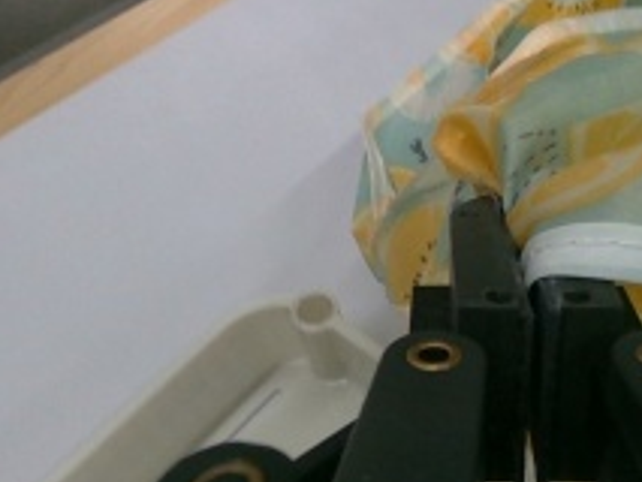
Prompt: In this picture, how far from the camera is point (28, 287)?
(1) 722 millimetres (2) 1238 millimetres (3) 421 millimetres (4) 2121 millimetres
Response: 3

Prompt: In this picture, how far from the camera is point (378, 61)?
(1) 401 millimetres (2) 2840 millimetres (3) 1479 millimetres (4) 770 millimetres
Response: 1

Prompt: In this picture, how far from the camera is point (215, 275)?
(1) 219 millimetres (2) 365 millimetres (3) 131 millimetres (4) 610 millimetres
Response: 2

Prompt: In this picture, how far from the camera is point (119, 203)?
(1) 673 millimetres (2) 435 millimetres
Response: 2

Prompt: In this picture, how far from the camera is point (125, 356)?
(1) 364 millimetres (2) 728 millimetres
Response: 1

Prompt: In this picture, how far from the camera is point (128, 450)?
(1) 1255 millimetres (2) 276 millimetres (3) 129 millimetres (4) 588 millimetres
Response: 2

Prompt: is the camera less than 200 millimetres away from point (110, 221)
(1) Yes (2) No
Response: 2

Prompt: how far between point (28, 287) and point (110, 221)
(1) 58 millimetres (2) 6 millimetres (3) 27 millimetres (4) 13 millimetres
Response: 1

